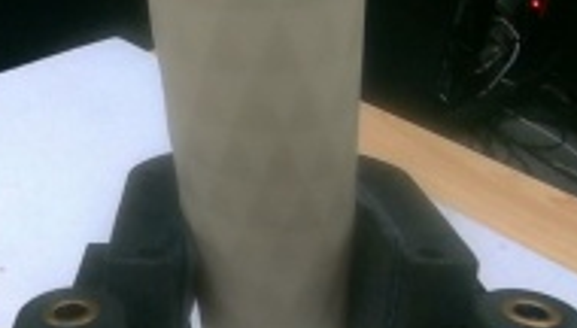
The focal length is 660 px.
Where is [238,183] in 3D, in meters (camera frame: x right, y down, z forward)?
(-0.006, 0.002, 0.078)

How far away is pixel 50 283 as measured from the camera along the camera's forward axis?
0.285 metres

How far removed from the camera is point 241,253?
0.083 metres

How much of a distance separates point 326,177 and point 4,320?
23.0 centimetres

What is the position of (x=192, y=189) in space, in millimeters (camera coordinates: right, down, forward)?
(-12, 3, 82)

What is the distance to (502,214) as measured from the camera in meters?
0.397

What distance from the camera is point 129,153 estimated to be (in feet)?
1.261

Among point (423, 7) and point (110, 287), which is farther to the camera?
point (423, 7)

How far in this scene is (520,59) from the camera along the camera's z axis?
6.054ft

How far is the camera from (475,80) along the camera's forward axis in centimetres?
178.3

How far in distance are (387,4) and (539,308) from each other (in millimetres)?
1326

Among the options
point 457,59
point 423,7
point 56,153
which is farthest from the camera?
point 457,59

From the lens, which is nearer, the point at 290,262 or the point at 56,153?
the point at 290,262

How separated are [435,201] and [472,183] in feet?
0.118

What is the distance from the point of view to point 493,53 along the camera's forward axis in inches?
70.28

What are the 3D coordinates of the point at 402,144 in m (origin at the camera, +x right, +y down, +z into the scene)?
(0.075, -0.013, 0.458)

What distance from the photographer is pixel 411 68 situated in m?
1.489

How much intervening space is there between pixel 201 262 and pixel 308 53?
0.108ft

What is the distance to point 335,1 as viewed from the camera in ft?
0.231

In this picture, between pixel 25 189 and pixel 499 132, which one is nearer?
pixel 25 189

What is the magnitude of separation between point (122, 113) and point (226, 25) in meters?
0.370

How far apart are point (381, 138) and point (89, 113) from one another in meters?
0.196

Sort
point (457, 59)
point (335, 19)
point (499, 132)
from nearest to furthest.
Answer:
1. point (335, 19)
2. point (457, 59)
3. point (499, 132)
